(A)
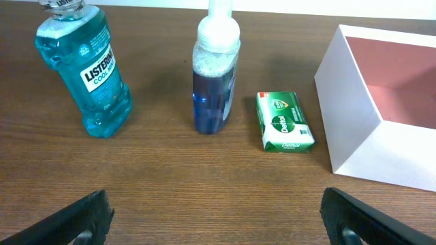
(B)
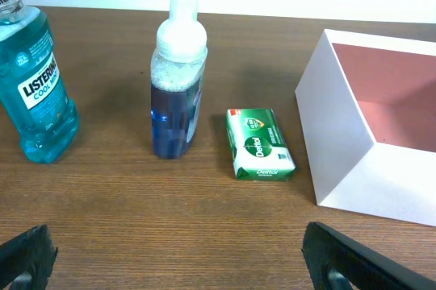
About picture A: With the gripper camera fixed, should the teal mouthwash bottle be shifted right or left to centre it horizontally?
Right
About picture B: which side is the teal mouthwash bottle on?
Left
